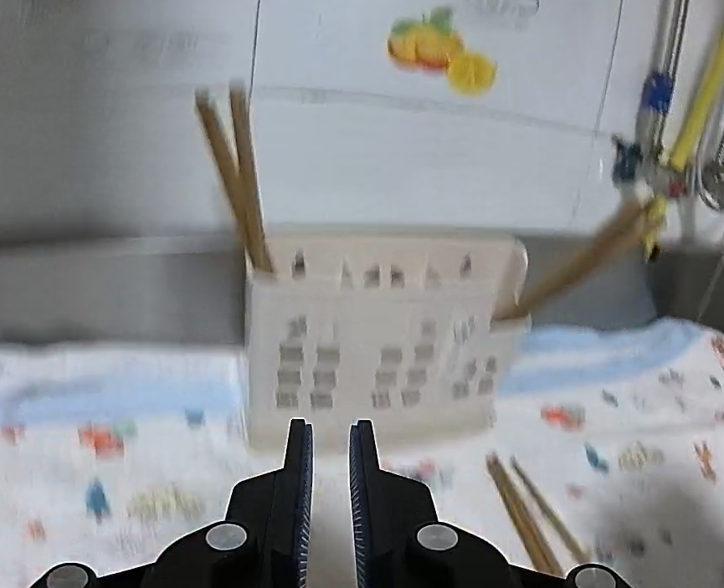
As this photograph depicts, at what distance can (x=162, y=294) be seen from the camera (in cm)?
37.4

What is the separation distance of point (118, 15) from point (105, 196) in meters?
0.137

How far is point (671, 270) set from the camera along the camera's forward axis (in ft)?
1.865

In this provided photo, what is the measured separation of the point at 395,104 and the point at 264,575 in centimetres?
37.2

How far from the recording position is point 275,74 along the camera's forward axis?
34.7 cm

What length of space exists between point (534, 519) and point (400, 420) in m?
0.122

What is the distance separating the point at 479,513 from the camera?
32.5 cm

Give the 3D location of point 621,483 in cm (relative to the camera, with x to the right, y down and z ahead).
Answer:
(21.3, 15.2, 36.1)

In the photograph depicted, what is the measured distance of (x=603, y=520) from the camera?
0.327m

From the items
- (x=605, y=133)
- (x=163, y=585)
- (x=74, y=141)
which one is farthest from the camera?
(x=605, y=133)

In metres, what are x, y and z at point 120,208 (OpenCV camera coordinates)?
(-0.183, -0.066, 0.358)

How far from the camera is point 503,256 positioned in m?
0.372

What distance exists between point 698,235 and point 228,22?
0.622 meters

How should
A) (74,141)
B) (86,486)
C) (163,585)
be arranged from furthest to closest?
(74,141) → (86,486) → (163,585)

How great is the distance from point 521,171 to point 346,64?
0.640 ft

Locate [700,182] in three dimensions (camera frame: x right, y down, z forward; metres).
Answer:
(0.396, -0.130, 0.497)

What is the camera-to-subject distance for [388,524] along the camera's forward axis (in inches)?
3.36

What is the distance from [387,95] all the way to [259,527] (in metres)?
0.358

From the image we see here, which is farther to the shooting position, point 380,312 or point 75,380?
point 75,380

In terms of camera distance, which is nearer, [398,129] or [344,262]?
[344,262]

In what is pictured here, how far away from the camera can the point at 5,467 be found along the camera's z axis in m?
0.279

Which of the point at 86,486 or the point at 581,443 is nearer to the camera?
the point at 86,486

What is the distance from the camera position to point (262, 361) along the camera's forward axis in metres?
0.306
